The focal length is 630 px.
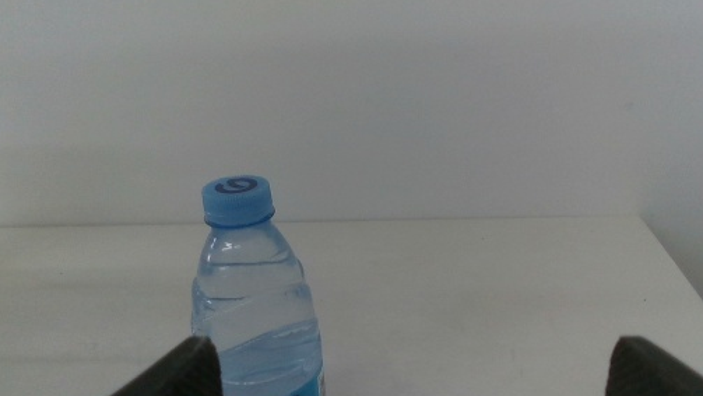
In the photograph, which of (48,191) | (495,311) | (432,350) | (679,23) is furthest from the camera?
(48,191)

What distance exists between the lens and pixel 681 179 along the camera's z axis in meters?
0.624

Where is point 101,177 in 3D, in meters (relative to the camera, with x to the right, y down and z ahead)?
(-0.259, -0.021, 0.667)

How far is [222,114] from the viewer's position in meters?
0.631

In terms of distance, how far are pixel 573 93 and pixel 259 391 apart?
0.432 meters

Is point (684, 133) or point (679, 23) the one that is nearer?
point (679, 23)

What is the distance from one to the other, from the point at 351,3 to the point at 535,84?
18.9 centimetres

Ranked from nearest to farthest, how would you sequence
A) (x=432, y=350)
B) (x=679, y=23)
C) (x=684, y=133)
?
(x=432, y=350) → (x=679, y=23) → (x=684, y=133)

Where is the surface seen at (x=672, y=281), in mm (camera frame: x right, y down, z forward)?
(264, 69, 511)

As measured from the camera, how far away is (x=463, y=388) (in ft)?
1.311

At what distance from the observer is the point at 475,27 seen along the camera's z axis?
1.911 feet

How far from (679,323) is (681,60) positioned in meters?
0.261

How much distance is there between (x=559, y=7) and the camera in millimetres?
570

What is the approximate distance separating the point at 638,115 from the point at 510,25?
0.153 m

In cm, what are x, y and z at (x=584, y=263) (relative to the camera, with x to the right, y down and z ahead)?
(20.5, 5.8, 54.8)

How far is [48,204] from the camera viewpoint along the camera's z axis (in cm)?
68.4

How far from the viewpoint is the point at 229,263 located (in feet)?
0.995

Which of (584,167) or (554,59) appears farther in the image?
(584,167)

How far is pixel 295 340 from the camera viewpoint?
1.045 feet

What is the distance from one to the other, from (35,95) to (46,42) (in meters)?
0.056

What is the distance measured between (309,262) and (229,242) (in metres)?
0.280

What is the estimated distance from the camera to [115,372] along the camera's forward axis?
0.436 m

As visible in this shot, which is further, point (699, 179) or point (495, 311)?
point (699, 179)
